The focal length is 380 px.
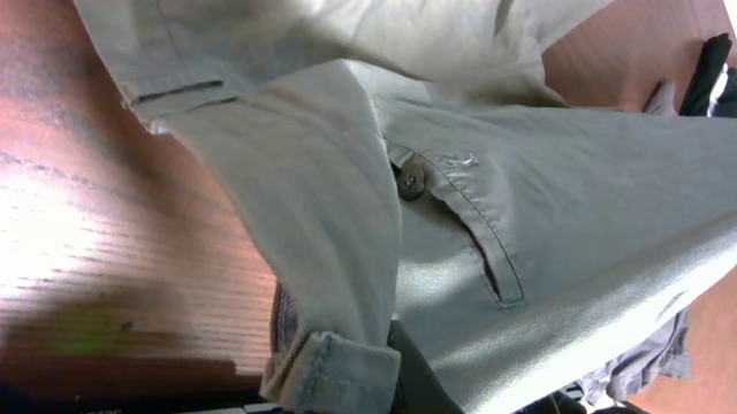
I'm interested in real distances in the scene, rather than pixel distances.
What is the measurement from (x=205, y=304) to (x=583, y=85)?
0.493 metres

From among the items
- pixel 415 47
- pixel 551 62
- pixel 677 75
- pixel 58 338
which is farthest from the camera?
pixel 677 75

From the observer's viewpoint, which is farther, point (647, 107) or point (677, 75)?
point (677, 75)

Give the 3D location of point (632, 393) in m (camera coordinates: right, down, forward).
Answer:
(0.541, 0.386, 0.766)

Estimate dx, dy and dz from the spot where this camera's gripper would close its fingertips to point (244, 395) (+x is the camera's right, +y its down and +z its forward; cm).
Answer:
(-9.4, 10.7, 18.3)

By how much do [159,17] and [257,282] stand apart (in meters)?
0.176

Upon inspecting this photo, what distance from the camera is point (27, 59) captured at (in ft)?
0.589

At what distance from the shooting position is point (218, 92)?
0.211 m

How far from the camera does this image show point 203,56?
212 millimetres

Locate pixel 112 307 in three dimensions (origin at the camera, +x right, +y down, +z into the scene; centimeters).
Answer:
(-15.5, 6.0, 22.1)

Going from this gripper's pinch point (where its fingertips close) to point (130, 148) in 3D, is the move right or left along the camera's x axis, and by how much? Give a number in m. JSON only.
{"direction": "left", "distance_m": 0.136}

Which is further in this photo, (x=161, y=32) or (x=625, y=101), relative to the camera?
(x=625, y=101)

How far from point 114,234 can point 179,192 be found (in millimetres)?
42

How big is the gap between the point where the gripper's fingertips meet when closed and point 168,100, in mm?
174

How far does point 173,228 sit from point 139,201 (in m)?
0.025

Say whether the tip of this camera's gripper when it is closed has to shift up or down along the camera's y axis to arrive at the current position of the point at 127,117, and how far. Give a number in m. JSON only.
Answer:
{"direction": "up", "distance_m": 0.084}

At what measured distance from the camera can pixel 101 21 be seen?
0.190 metres

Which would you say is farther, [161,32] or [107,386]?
[107,386]

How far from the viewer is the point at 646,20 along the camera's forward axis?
0.539m

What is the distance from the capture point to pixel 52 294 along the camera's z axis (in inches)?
8.03

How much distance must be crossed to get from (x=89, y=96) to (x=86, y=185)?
0.158 feet

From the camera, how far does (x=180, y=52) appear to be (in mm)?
206

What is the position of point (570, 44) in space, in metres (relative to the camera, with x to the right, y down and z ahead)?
(0.236, -0.194, 0.440)

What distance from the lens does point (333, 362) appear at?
69mm

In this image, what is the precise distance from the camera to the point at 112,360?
22.6cm

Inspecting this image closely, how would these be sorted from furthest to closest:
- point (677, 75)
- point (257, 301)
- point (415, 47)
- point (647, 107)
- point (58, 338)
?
1. point (677, 75)
2. point (647, 107)
3. point (415, 47)
4. point (257, 301)
5. point (58, 338)

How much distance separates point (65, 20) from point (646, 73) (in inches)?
27.76
